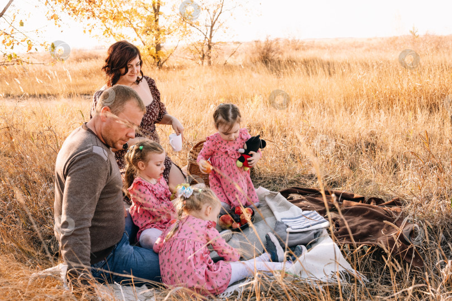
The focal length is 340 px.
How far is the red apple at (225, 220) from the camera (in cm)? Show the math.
Endpoints: (218, 221), (233, 221)
Real size ≈ 14.6 cm
Size in the image = 233 - 218 = 15 px
Distance = focal length · real size / size in the image = 340 · 14.6 / 15 = 330.9 cm
